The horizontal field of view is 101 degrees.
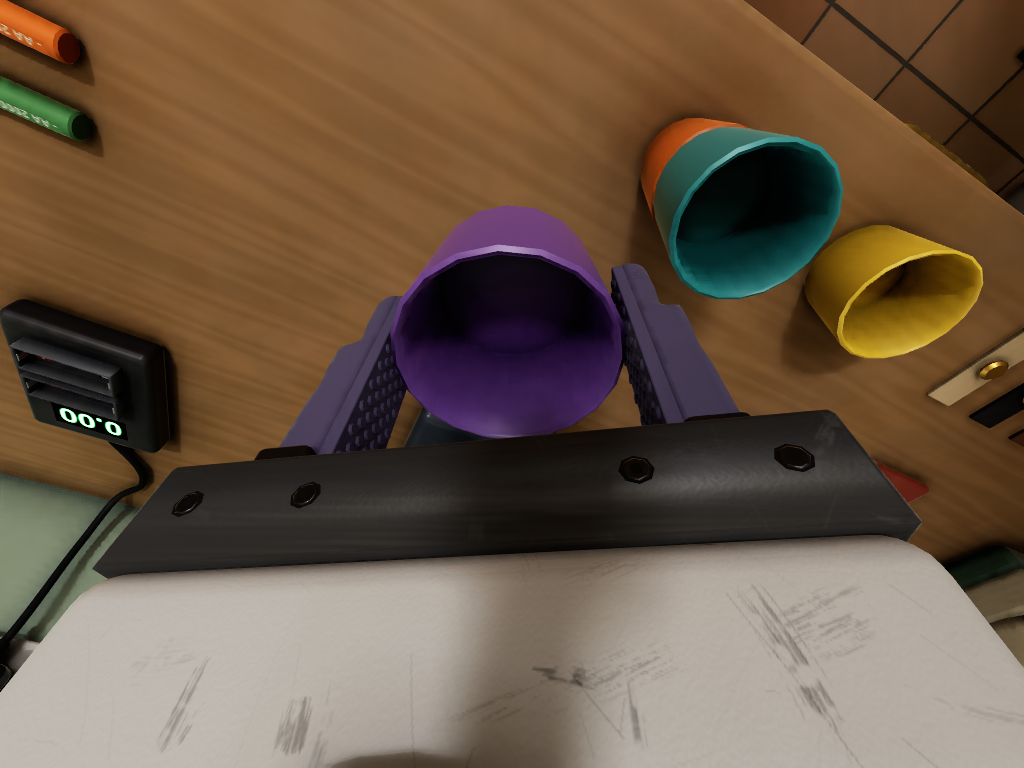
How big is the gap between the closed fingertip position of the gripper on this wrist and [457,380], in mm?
33

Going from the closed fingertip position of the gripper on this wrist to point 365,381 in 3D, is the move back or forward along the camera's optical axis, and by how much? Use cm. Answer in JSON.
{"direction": "back", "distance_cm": 3.9}

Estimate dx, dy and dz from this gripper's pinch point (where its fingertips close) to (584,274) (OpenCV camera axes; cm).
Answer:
(1.9, 0.0, -4.2)

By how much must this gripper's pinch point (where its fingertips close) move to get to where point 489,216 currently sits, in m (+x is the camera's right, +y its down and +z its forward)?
(-0.007, -0.025, -0.017)

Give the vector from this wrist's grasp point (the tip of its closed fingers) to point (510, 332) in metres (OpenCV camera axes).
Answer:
(0.000, 0.007, 0.021)

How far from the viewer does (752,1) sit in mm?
764

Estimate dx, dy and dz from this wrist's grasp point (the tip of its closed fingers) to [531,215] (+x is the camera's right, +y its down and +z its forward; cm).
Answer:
(0.7, -2.5, -1.7)

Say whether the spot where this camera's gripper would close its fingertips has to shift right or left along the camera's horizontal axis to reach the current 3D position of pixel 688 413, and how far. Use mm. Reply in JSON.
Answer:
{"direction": "right", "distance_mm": 35}

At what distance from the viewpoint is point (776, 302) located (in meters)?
0.27

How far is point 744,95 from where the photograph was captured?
20.1 cm

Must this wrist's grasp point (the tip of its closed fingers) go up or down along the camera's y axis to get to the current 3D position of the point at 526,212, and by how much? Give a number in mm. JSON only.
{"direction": "up", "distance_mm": 27}

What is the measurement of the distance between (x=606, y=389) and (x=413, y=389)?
0.201ft

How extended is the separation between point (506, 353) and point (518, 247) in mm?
76

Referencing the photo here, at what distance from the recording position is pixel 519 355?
17.7 centimetres

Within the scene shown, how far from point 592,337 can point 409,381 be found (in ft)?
0.21

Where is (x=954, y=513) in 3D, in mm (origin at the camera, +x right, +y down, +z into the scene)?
(421, 123, 403)

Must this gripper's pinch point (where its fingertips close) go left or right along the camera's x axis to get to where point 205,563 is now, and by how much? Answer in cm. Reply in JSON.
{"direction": "left", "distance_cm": 4.3}

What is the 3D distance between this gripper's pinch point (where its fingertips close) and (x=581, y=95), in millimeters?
128

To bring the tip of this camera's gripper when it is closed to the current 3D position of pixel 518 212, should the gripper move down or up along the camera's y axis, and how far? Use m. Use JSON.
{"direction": "up", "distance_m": 0.027}

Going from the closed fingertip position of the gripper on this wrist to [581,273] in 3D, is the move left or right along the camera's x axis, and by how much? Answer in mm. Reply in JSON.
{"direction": "right", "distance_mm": 18}
